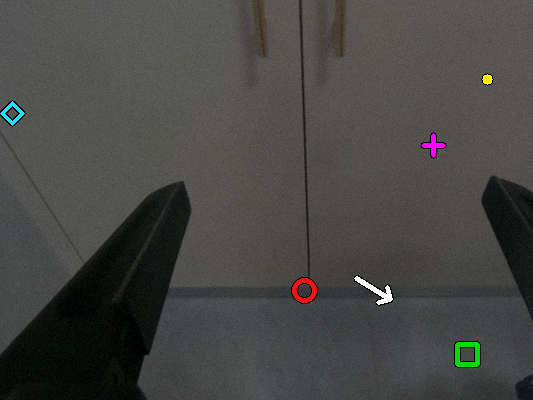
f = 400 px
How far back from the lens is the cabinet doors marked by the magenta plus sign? The cabinet doors marked by the magenta plus sign sits about 47.3 centimetres away.
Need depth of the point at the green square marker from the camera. Maybe 66.9 centimetres.
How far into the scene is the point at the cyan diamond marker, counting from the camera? Estimated at 49.2 centimetres.
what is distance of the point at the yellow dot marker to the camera 41.3 centimetres.
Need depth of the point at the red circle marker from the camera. Its depth is about 76.0 centimetres.
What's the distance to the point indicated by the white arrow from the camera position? Its depth is about 75.3 centimetres.
